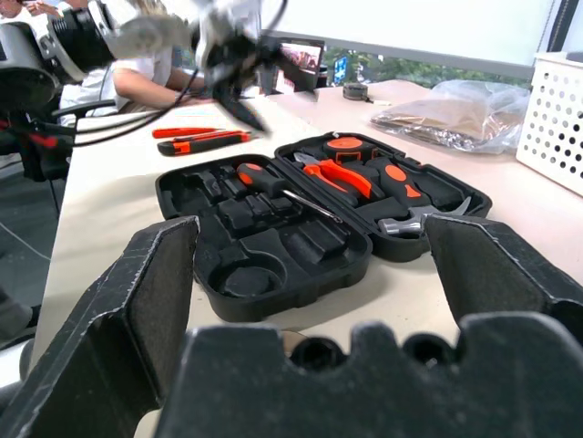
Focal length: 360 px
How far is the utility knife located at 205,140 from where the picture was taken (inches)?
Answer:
21.9 in
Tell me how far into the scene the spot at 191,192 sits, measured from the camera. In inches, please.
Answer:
16.3 in
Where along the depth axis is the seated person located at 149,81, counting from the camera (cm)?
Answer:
110.2 cm
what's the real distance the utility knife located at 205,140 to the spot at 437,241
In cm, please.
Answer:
50.7 cm
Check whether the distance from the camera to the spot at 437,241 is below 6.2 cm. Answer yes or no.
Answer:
no
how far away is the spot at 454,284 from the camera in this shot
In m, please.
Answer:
0.085 m
